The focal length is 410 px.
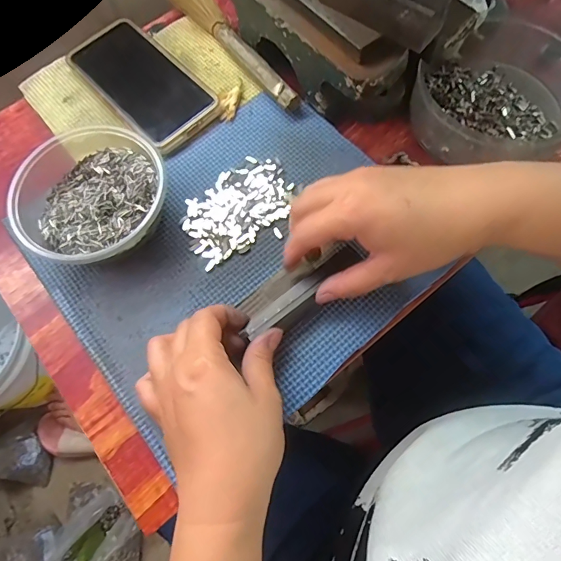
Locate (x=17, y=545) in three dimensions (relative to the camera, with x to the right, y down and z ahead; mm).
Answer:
(-505, 509, 785)

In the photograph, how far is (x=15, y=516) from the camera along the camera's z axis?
86.5 centimetres

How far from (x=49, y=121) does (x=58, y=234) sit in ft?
0.471

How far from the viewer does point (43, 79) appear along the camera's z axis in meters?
0.406

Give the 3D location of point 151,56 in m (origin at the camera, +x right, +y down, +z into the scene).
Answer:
(-0.123, -0.214, 0.391)

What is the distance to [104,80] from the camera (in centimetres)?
38.4

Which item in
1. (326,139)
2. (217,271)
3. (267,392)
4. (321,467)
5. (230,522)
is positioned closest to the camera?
(230,522)

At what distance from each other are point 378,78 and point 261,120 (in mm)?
113

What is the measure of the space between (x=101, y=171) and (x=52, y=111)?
0.404 ft

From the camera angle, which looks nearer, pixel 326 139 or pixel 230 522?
pixel 230 522

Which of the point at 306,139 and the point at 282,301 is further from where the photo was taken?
the point at 306,139

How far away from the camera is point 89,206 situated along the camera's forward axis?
321mm

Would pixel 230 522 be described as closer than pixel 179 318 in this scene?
Yes

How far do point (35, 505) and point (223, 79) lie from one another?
0.978 m

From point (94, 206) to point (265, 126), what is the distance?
0.163 m

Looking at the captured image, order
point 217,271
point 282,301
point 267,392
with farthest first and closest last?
point 217,271
point 282,301
point 267,392

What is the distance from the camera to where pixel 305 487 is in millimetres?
397

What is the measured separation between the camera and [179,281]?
321 millimetres

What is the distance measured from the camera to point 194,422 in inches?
8.80

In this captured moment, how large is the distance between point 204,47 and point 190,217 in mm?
193

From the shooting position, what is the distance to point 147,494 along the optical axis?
27.9 centimetres

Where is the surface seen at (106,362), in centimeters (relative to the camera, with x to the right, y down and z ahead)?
(-12.9, 6.0, 30.3)

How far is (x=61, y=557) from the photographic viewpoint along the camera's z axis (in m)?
0.775
